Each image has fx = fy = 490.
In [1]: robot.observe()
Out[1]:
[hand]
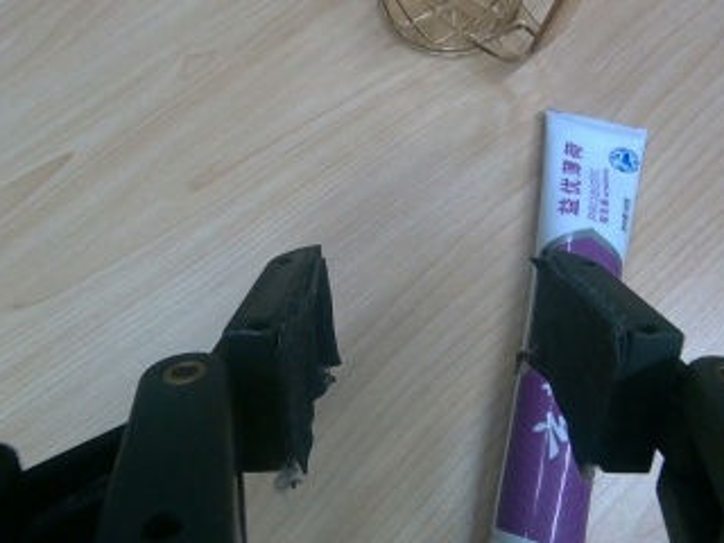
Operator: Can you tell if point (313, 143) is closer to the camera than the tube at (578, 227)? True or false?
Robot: False.
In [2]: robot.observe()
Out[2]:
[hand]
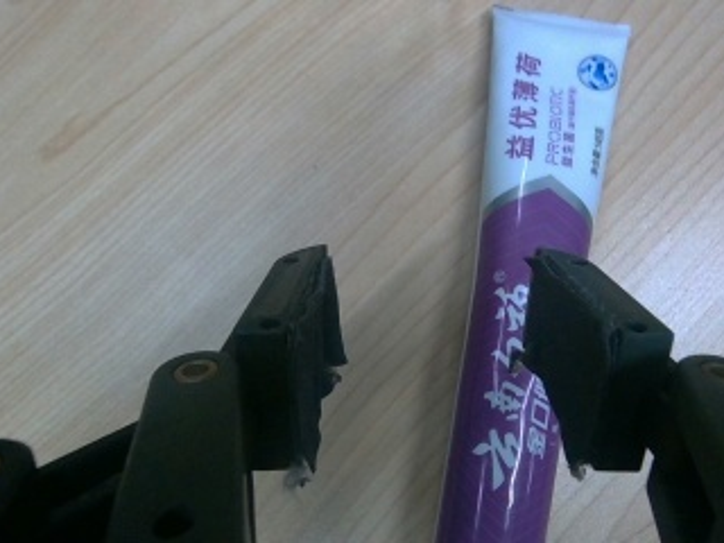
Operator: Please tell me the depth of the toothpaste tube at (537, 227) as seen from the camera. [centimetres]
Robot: ~13.9 cm.
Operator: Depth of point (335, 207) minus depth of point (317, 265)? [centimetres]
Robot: ~7.0 cm.
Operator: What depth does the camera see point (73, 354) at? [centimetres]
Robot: ~17.1 cm.
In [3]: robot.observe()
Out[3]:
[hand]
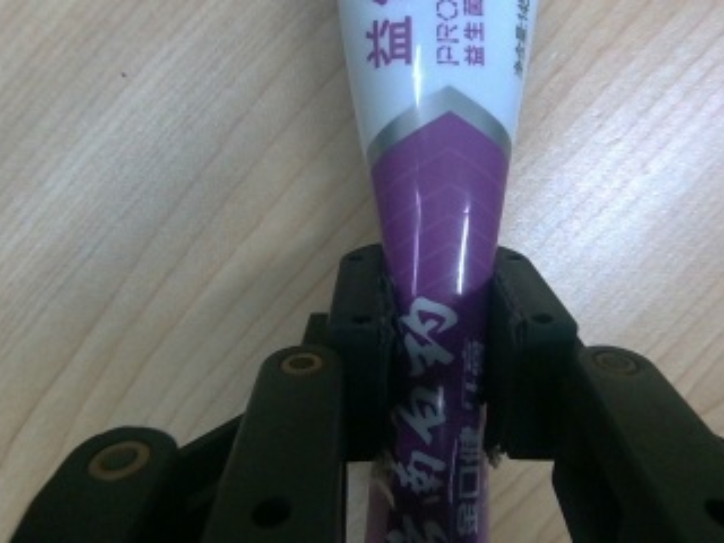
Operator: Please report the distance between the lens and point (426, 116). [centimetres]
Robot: ~7.6 cm.
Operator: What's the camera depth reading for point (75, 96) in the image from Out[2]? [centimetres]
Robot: ~18.2 cm.
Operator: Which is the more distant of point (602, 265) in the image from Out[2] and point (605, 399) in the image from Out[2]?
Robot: Point (602, 265) in the image from Out[2].
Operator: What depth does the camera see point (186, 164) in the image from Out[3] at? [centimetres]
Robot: ~11.3 cm.
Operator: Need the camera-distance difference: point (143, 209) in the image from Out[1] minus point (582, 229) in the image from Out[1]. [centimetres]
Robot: ~4.0 cm.
